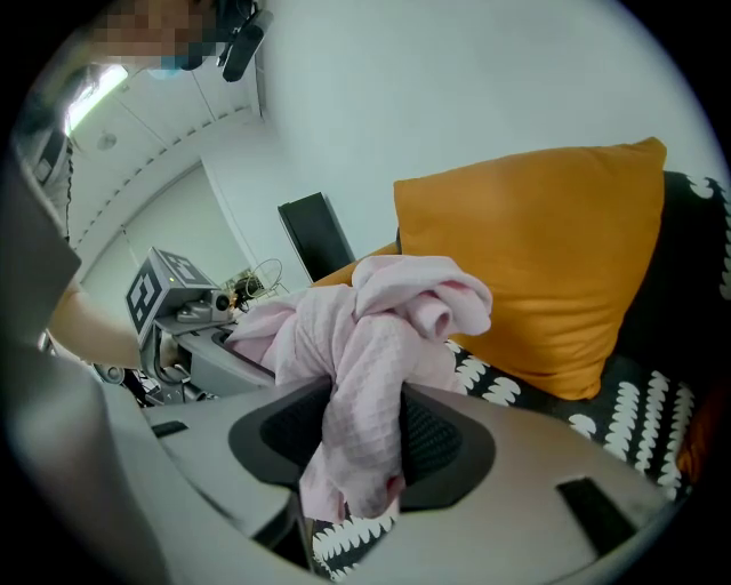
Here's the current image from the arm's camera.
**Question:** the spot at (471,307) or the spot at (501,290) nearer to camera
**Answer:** the spot at (471,307)

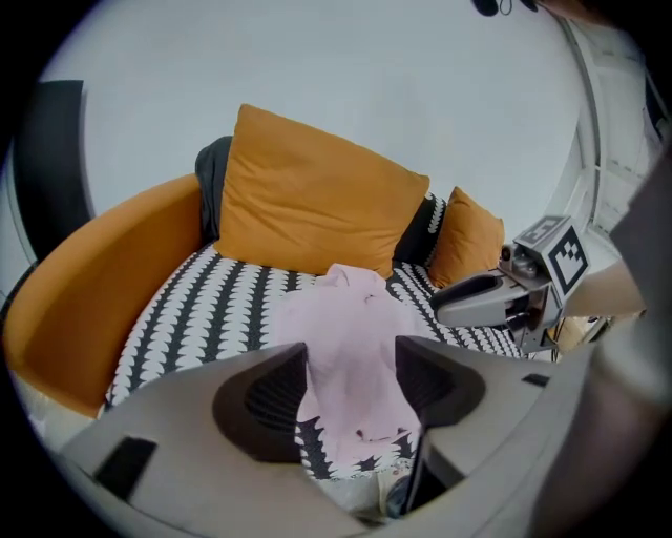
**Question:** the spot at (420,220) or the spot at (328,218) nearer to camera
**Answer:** the spot at (328,218)

